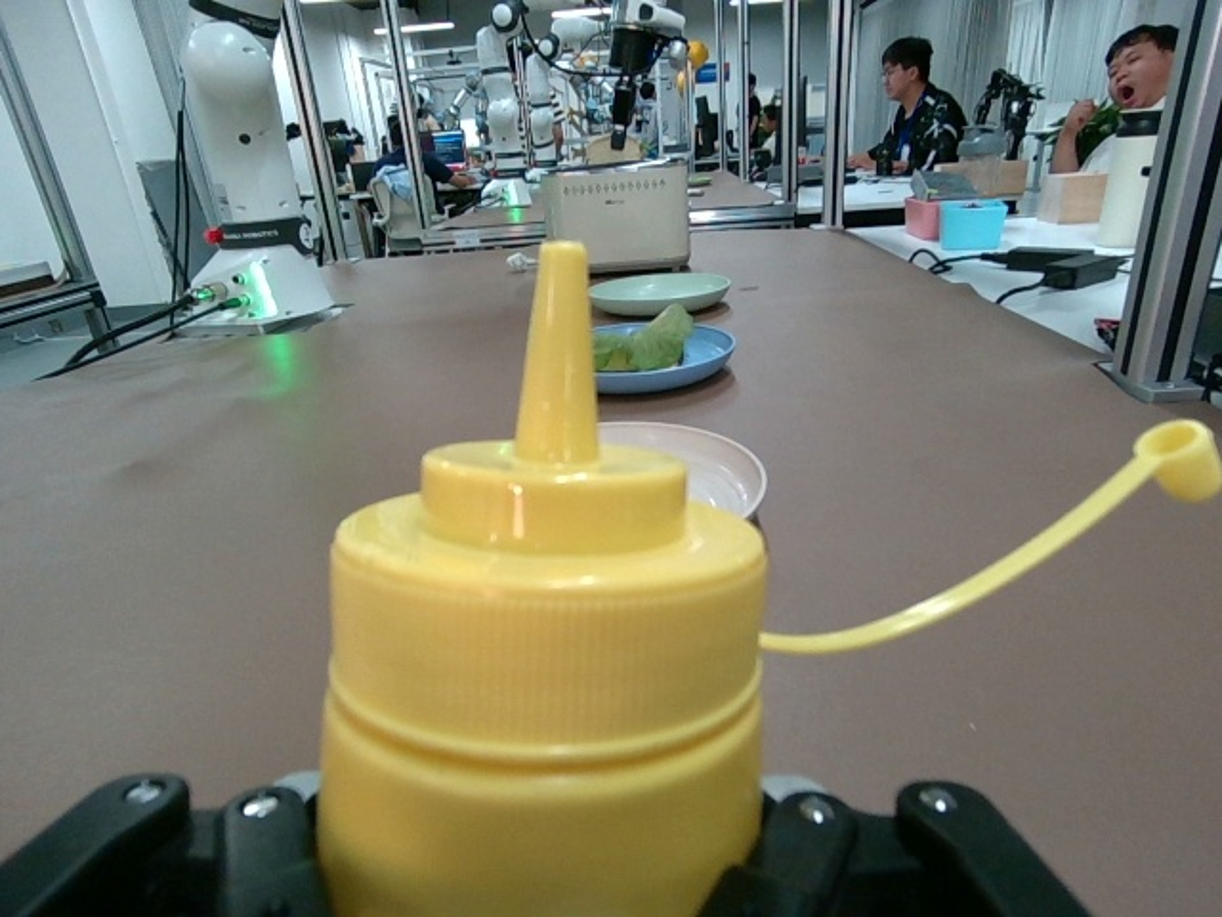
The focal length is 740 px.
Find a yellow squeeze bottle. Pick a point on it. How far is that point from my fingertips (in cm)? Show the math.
Where the fingertips would meet: at (567, 730), depth ≈ 16.4 cm
Yellow squeeze bottle: at (541, 717), depth ≈ 7.7 cm
Ahead = object depth − fingertip depth = 7.7 − 16.4 = -8.7 cm
Right of the fingertips ≈ 0.3 cm
Down from the fingertips ≈ -3.3 cm
Distance = √(ahead² + right² + down²) = √((-8.7)² + 0.3² + (-3.3)²) = 9.3 cm
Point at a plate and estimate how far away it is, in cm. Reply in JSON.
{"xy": [728, 478], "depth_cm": 47.3}
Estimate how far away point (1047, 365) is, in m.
0.66
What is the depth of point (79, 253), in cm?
178.8
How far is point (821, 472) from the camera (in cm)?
49.3
